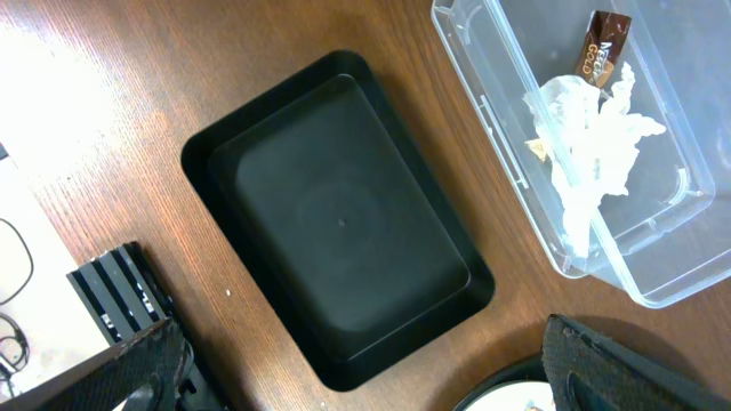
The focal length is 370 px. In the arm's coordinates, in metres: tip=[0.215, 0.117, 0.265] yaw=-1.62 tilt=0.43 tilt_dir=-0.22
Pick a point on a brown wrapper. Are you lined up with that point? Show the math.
Brown wrapper: at (608, 30)
Where the gripper would land: (344, 231)
Error right in the picture ≈ 0.253 m
Error up in the picture ≈ 0.197 m
Picture right, in the arm's axes = (cos(yaw), sin(yaw)) = (cos(-1.62), sin(-1.62)) = (-0.049, -0.999)
Picture up, in the arm's axes = (-sin(yaw), cos(yaw)) = (0.999, -0.049)
Move = error right · picture right + error up · picture up = 0.253 · (-0.049, -0.999) + 0.197 · (0.999, -0.049) = (0.184, -0.262) m
Target = tip + move = (0.215, 0.117) + (0.184, -0.262) = (0.399, -0.145) m
Length of the move = √(0.184² + (-0.262)²) = 0.320 m
Lined up (within 0.02 m)? 0.320 ≥ 0.02, so no
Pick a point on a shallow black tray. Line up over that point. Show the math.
Shallow black tray: at (305, 169)
Where the gripper would land: (344, 231)
Error right in the picture ≈ -0.038 m
Error up in the picture ≈ 0.060 m
Picture right, in the arm's axes = (cos(yaw), sin(yaw)) = (cos(-1.62), sin(-1.62)) = (-0.049, -0.999)
Picture up, in the arm's axes = (-sin(yaw), cos(yaw)) = (0.999, -0.049)
Move = error right · picture right + error up · picture up = -0.038 · (-0.049, -0.999) + 0.060 · (0.999, -0.049) = (0.062, 0.035) m
Target = tip + move = (0.215, 0.117) + (0.062, 0.035) = (0.277, 0.152) m
Length of the move = √(0.062² + 0.035²) = 0.071 m
Already lined up (within 0.02 m)? 0.071 ≥ 0.02, so no
